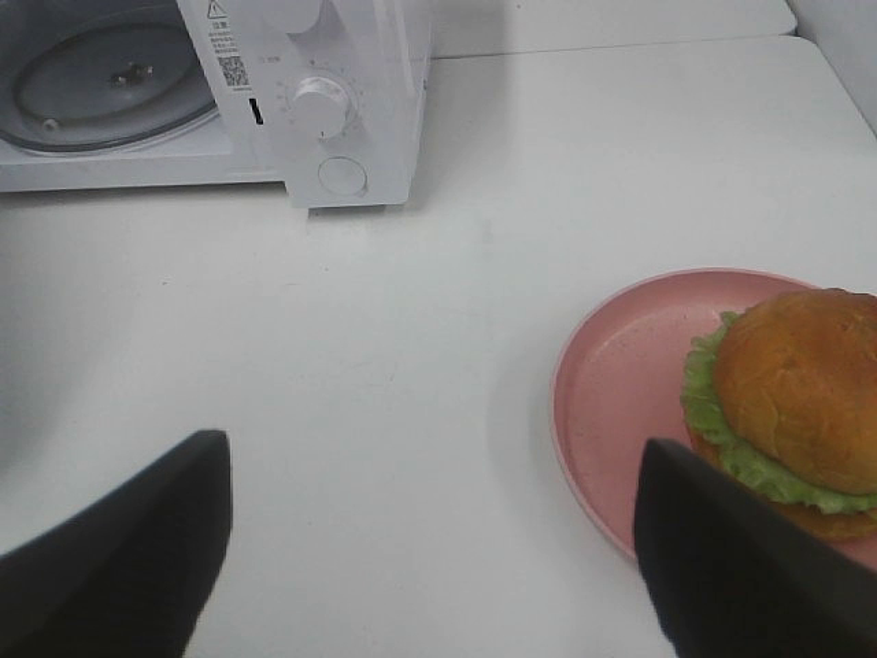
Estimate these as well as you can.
Q: Left of the end effector or right of it, where's the burger @ 800,398?
A: Confirmed: right.
Q: Where is the pink plate @ 617,398 left-right relative to the gripper fingers, and how far?
A: Best guess: 10.7 cm to the right.
Q: What's the distance to the pink plate @ 617,398 from the camera position?
A: Around 39.5 cm.
Q: Along the approach axis only, how far from the fingertips to the burger @ 800,398?
A: Roughly 15.4 cm.
